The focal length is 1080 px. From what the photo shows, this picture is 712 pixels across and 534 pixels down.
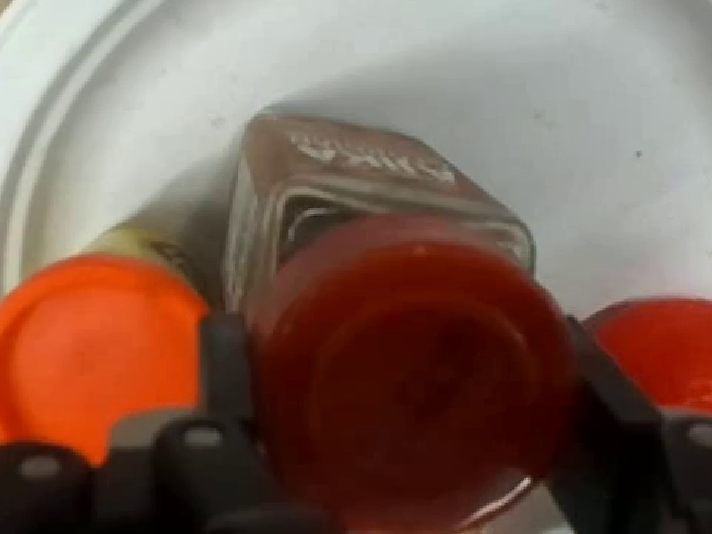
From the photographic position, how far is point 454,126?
247 millimetres

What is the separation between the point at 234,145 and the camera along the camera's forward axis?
24.3cm

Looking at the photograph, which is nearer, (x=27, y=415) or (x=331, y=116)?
(x=27, y=415)

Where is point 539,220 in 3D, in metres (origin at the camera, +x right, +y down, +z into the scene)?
(0.042, -0.011, 0.259)

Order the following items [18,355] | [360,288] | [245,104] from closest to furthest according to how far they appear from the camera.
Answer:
[360,288] < [18,355] < [245,104]

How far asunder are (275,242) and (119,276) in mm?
42

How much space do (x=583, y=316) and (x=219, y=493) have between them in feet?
0.568

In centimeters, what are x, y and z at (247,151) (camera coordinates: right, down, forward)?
(-2.2, -2.4, 22.0)

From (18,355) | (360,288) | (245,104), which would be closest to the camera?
(360,288)

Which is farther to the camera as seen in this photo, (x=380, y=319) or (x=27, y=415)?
(x=27, y=415)

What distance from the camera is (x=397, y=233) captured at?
0.144 metres

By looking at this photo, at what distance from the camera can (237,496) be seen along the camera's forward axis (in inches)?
4.40

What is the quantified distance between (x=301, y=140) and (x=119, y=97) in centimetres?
5.2

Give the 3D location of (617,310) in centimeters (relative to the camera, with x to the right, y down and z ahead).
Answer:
(6.0, 1.0, 26.5)

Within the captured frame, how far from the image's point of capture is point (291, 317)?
5.51 inches

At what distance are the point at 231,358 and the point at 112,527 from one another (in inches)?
1.49

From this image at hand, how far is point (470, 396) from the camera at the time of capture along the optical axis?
146mm

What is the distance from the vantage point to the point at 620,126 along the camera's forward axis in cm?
25.1

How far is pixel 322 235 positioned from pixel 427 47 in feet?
0.323

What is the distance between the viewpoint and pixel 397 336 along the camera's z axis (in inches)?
5.53

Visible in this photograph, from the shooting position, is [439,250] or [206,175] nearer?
[439,250]

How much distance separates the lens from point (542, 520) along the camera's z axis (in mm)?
179

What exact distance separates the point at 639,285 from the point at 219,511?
18.2 centimetres
